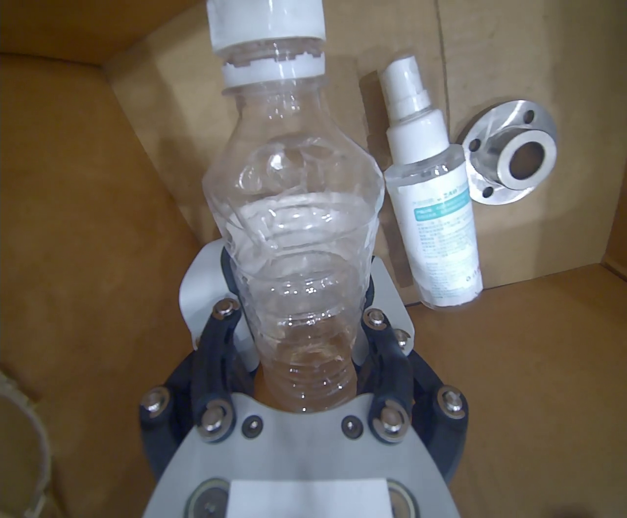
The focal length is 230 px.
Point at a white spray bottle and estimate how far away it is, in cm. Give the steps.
Pixel: (433, 216)
Edges: (407, 57), (445, 307)
Span in the image = sqrt((445 - 407)^2 + (307 - 57)^2) = 253 px
Real span ≈ 12.6 cm
Distance = focal length * real span / span in the image = 230 * 12.6 / 253 = 11.5 cm
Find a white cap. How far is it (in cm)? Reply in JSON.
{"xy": [265, 20], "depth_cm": 5.4}
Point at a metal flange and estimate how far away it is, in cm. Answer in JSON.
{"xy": [512, 152], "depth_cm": 10.6}
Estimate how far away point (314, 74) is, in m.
0.066
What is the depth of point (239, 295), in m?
0.094
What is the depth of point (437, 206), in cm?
10.6
